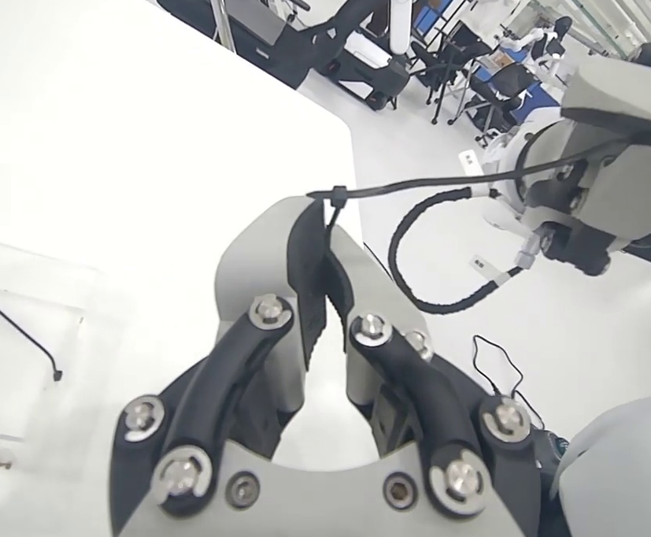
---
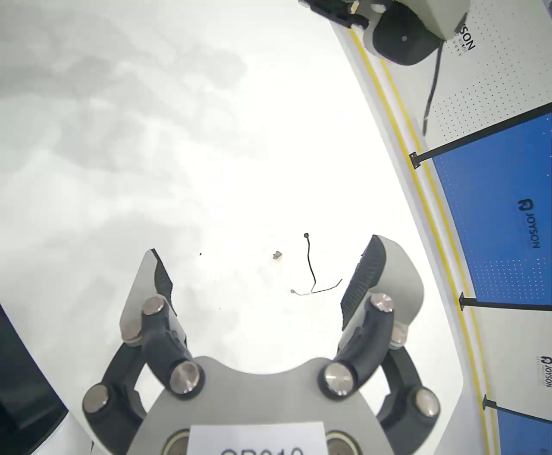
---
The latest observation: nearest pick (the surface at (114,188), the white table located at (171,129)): The surface at (114,188).
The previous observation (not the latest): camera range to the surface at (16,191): 0.254 m.
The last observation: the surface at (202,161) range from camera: 0.234 m.
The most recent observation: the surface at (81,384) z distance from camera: 0.147 m.
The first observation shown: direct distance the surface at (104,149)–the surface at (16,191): 0.088 m.
